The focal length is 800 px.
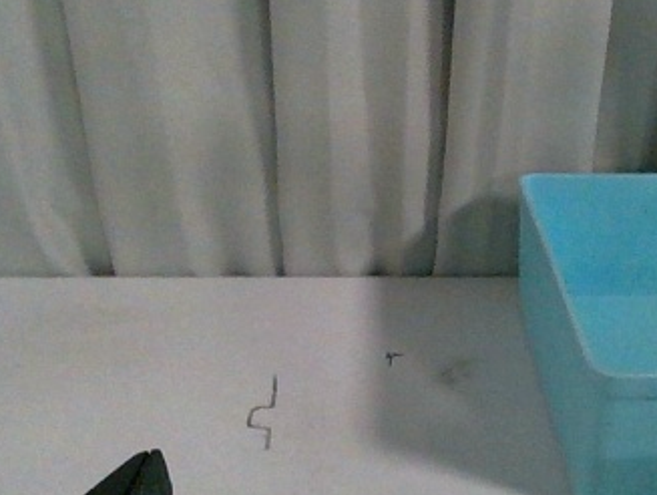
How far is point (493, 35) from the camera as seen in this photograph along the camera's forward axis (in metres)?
0.516

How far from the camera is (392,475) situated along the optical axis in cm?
44.8

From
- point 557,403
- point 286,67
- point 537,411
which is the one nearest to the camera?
point 557,403

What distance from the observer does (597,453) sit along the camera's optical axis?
1.268 ft

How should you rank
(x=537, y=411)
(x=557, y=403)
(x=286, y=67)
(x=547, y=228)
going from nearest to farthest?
(x=557, y=403) → (x=537, y=411) → (x=286, y=67) → (x=547, y=228)

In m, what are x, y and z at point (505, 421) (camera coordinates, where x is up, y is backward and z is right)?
(-0.108, -0.484, 0.109)

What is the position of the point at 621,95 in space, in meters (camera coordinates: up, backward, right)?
(0.109, -0.563, 0.210)

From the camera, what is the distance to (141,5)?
52.2cm

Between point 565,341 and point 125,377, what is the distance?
0.287 m

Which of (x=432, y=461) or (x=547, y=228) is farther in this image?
(x=547, y=228)

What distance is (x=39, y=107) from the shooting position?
57.3cm

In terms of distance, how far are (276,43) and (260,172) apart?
0.327ft

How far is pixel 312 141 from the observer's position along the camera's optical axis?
570mm

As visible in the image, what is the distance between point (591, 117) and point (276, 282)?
0.268 meters

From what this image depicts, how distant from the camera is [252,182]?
0.596m

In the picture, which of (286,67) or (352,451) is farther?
(286,67)

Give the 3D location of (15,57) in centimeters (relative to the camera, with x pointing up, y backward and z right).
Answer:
(12.3, -55.1, -20.3)

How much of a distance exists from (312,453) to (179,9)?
28.9cm

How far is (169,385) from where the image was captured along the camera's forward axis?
20.81 inches

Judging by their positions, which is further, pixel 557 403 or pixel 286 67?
pixel 286 67

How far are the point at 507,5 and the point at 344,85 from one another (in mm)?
118

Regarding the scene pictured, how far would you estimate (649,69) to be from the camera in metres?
0.554

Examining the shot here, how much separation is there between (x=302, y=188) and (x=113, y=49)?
156 mm
